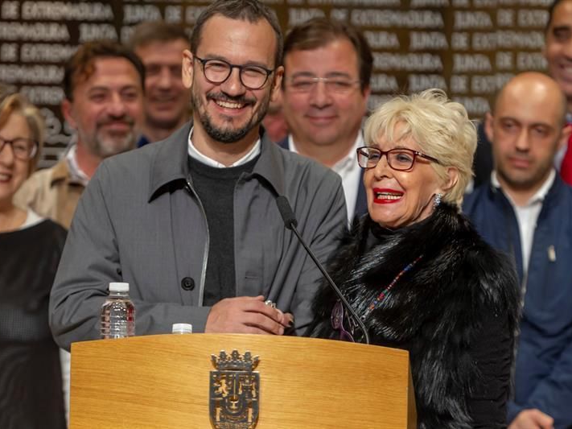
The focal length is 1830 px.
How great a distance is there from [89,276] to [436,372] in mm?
1014

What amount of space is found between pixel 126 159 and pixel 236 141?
333mm

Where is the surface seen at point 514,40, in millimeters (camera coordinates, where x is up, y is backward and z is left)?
(827, -8706, -1087)

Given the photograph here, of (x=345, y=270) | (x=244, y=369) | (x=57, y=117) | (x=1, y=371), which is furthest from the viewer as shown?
(x=57, y=117)

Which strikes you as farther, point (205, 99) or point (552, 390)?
point (552, 390)

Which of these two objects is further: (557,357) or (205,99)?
(557,357)

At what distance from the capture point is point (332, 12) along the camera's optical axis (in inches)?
340

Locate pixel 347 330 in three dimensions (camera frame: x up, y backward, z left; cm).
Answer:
(-30, -479, -16)

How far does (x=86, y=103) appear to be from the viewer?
7.84 m

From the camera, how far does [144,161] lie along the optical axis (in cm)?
518

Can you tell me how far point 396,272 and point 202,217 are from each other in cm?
61

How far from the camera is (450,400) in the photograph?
442cm

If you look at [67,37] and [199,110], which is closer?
[199,110]

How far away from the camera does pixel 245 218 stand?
5065mm

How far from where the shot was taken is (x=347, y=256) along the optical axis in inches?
196

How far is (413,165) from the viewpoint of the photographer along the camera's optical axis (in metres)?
4.91

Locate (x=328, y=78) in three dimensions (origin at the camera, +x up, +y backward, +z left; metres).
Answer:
(0.54, -7.23, -0.17)

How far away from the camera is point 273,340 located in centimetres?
383

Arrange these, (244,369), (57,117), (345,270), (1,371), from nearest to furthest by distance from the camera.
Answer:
(244,369) → (345,270) → (1,371) → (57,117)

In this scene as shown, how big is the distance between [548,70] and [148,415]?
5005 mm

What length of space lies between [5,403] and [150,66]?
2.72 meters

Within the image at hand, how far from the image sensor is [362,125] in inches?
342

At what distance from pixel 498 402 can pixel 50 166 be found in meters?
4.57
